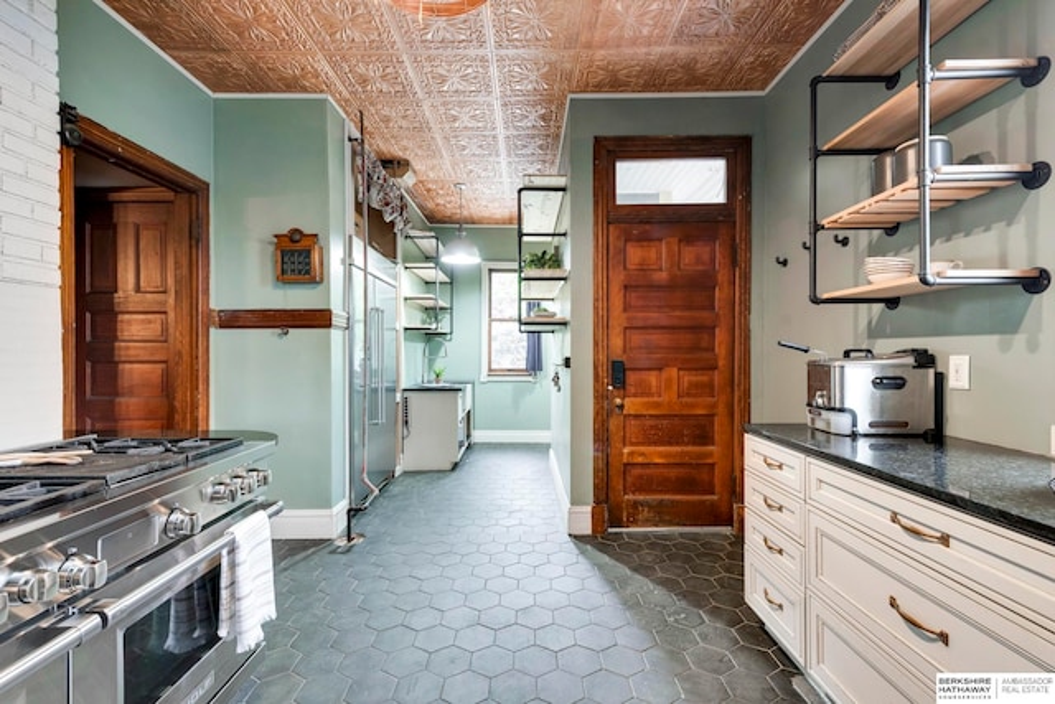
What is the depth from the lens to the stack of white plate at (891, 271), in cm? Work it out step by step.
Opposite edges: (863, 270), (914, 267)
Actual span parallel to the image plane ≈ 18.7 cm
Apparent span = sqrt((914 - 863)^2 + (270 - 267)^2) = 51 px
Focal length ≈ 480 px
Depth = focal length * actual span / apparent span = 480 * 18.7 / 51 = 176.0 cm
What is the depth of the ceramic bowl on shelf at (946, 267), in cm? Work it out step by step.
Opposite edges: (930, 268), (962, 265)
Actual span parallel to the image plane ≈ 10.2 cm
Apparent span = sqrt((962 - 930)^2 + (268 - 265)^2) = 32 px
Depth = focal length * actual span / apparent span = 480 * 10.2 / 32 = 153.0 cm
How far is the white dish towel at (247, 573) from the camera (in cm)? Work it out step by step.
Opposite edges: (251, 514), (246, 651)
Actual span parallel to the image plane ≈ 36.9 cm
Apparent span = sqrt((251 - 246)^2 + (651 - 514)^2) = 137 px
Depth = focal length * actual span / apparent span = 480 * 36.9 / 137 = 129.3 cm
